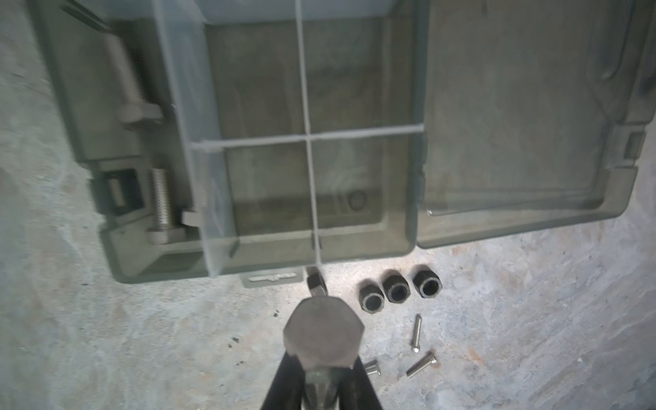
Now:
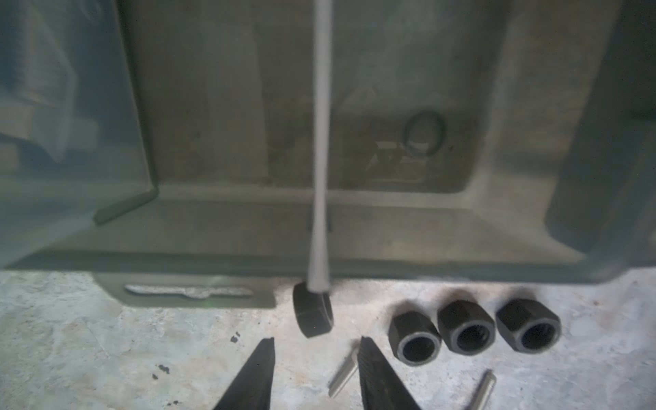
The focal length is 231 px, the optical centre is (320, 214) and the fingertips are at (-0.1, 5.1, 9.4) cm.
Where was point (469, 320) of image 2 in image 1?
[395, 283]
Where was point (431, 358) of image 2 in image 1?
[381, 307]
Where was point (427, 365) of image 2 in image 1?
[381, 314]
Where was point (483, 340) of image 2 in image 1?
[404, 293]
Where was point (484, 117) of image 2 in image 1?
[382, 191]
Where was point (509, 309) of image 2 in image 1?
[417, 276]
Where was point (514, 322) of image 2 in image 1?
[418, 282]
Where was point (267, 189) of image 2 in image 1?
[289, 233]
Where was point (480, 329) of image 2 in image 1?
[402, 288]
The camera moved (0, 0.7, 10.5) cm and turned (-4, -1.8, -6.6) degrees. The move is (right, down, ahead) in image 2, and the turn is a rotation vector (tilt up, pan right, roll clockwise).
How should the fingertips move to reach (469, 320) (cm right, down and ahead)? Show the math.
Same point in image 1: (395, 283)
Lens distortion: small
Corrected for the turn = (395, 283) rotated by (4, 1.8, 6.6) degrees = (394, 275)
Shift in x = 394 - 469 = -75 px
Pixels from centre = 394 - 320 = 74 px
Depth = (focal length * move right - pixels from centre * move ahead) / shift = (231 * 0 - 74 * 10.5) / (-75) = (0 - 777) / (-75) = -777 / (-75) = 10.4 cm
Right of the camera ~ 6.8 cm
Down from the camera ~ 4.5 cm
From the fingertips = (right, down, depth) - fingertips = (6.8, 4.5, 10.4) - (-0.1, 5.1, 9.4) = (6.9, -0.6, 1.0) cm
Between the fingers? no
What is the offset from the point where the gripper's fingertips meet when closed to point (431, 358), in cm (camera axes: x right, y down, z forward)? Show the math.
Same point in image 1: (381, 307)
Lens distortion: small
Corrected for the turn = (381, 307) rotated by (4, 1.8, 6.6) degrees = (377, 296)
Shift in y = 296 - 358 = -62 px
Pixels from centre = 296 - 214 = 82 px
Depth = (focal length * move down - pixels from centre * move ahead) / shift = (231 * 0.7 - 82 * 10.5) / (-62) = (161.7 - 861) / (-62) = -699.3 / (-62) = 11.3 cm
Right of the camera ~ 5.5 cm
Down from the camera ~ 6.6 cm
From the fingertips = (right, down, depth) - fingertips = (5.5, 6.6, 11.3) - (-0.1, 5.1, 9.4) = (5.6, 1.5, 1.9) cm
Between the fingers? no
